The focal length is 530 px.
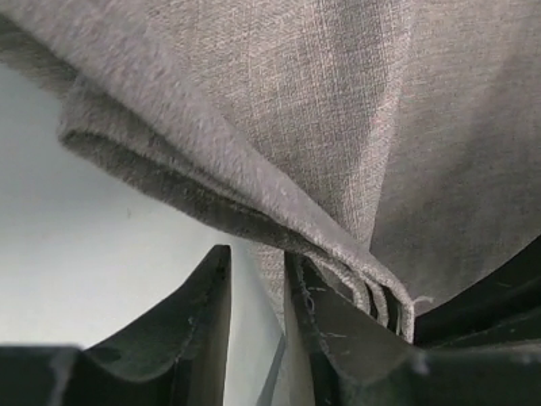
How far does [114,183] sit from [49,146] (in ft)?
0.065

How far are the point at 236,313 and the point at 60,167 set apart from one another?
83 millimetres

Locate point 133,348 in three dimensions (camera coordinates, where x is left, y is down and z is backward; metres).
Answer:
(0.020, 0.021, -0.076)

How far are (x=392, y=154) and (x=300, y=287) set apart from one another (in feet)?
0.351

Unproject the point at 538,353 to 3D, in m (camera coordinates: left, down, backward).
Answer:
(-0.017, 0.010, -0.033)

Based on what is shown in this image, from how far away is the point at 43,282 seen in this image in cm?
14.1

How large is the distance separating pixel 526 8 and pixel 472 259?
11.3 centimetres

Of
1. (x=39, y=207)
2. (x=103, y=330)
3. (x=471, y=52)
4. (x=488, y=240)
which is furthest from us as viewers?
(x=488, y=240)

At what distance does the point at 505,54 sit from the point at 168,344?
192 millimetres

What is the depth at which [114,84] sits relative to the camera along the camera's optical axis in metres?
0.112

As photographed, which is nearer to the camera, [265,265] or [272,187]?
[272,187]

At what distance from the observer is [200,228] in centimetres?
16.3

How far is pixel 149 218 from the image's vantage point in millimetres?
152

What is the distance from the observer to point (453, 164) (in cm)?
22.4

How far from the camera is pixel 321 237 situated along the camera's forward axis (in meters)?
0.136

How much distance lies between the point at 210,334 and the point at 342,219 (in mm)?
98

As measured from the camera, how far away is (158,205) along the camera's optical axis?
0.152 meters

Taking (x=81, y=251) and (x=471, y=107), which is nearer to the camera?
(x=81, y=251)

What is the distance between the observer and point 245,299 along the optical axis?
18.6cm

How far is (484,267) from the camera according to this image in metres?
0.255

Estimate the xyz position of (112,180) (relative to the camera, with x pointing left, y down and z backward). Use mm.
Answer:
(43, -6, -141)

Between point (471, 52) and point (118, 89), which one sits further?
point (471, 52)

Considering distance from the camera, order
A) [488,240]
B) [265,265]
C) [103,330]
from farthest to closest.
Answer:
[488,240]
[265,265]
[103,330]
